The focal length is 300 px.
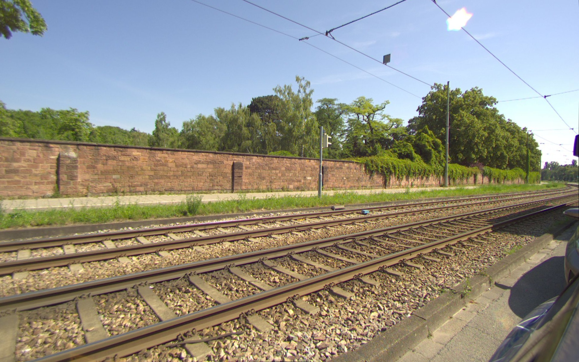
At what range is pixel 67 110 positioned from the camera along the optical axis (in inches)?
2407

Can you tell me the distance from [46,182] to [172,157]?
183 inches

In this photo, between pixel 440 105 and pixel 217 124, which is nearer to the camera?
pixel 440 105

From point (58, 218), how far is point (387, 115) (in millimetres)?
44883

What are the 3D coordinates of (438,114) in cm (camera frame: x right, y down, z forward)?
(2786, -1100, 5452)

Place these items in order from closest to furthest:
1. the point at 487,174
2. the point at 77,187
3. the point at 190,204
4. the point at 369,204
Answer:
the point at 190,204 → the point at 77,187 → the point at 369,204 → the point at 487,174

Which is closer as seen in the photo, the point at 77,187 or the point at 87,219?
the point at 87,219

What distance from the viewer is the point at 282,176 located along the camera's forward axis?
1807 centimetres

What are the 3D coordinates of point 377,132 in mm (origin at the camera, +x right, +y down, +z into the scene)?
(14082, -6597, 45768)

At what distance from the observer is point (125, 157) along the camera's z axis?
12.6m

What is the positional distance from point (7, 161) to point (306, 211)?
10427 millimetres

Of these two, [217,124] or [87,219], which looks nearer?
[87,219]

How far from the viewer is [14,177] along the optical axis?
10.3m

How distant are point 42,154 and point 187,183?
18.0 feet

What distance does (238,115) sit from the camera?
47244 millimetres

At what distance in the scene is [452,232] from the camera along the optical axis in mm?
8140

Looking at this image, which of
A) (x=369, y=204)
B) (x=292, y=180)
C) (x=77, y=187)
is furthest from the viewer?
(x=292, y=180)

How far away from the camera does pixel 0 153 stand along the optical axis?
398 inches

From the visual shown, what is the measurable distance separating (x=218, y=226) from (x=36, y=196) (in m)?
7.65

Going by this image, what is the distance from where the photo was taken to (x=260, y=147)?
4491 centimetres

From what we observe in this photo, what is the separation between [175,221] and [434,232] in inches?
273

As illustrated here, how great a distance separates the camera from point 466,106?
47.2 m

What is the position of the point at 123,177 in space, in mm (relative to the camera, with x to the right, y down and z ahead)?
(-6802, -15, 12559)
